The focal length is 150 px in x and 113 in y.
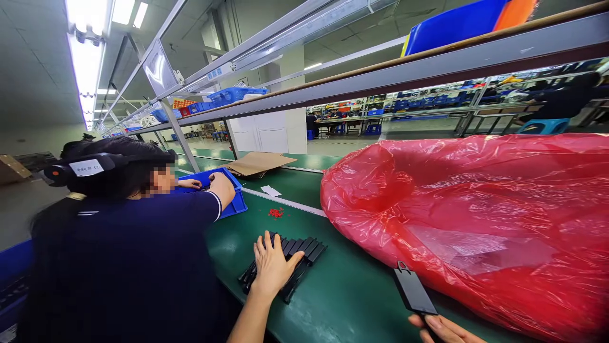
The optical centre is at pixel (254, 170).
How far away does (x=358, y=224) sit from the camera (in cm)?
40.1

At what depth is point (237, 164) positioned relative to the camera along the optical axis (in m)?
1.19

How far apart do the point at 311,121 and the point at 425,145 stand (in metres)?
4.95

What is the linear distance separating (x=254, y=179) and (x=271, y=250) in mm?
680

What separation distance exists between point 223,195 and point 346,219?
14.67 inches

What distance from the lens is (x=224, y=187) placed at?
0.52 meters

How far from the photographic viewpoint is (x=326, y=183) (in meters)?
0.57

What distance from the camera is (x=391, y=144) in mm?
605

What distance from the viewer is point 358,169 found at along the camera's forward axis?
1.740 ft

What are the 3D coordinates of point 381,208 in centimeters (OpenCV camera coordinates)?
(34.2, 13.4, 40.0)

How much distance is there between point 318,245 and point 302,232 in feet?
0.25

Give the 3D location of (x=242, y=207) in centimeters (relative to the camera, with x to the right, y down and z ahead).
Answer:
(-5.3, 21.7, 66.3)

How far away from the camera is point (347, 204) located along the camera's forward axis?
1.511 ft

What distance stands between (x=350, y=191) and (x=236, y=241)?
17.54 inches

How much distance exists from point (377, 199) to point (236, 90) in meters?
0.80

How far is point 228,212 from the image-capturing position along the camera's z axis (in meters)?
0.63

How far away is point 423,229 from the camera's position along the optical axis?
1.321ft

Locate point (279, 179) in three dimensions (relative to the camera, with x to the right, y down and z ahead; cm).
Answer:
(17.5, 8.2, 103.8)
